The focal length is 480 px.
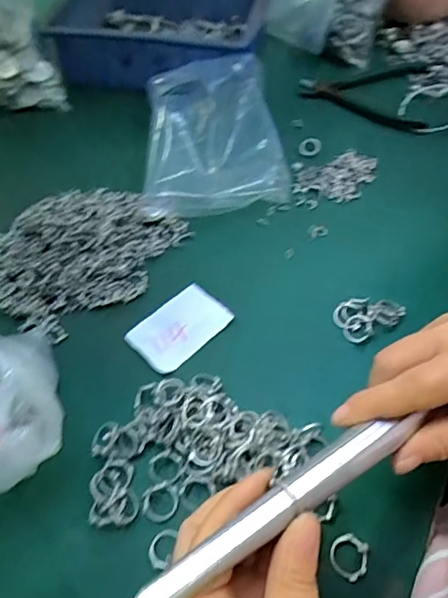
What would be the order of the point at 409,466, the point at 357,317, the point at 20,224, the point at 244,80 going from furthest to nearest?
the point at 244,80, the point at 20,224, the point at 357,317, the point at 409,466

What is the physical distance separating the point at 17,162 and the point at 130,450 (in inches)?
15.70

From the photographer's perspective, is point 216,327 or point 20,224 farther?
point 20,224

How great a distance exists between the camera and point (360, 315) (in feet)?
1.219

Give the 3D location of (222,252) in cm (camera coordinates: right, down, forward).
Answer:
(-0.2, -4.2, 43.4)

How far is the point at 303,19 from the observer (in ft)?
1.775

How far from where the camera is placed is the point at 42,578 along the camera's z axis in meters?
0.290

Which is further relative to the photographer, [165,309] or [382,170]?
[382,170]

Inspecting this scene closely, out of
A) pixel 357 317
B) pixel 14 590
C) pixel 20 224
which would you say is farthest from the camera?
pixel 20 224

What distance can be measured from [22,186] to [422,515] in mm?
531

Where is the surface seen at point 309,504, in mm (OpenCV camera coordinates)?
(38, 91, 210)

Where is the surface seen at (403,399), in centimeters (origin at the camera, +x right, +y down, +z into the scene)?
(9.1, 5.1, 24.3)

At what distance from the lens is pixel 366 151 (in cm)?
47.7

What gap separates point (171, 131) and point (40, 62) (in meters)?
0.209

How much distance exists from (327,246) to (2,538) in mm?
334

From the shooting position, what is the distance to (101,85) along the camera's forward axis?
1.963ft

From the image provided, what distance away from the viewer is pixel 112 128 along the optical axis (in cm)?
65.1

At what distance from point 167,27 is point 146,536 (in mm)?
621

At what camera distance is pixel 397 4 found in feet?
1.735

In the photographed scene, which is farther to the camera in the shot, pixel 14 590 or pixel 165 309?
pixel 165 309

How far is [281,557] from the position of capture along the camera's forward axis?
7.82 inches

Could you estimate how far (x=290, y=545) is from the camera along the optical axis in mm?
201

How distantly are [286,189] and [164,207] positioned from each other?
11.6 cm
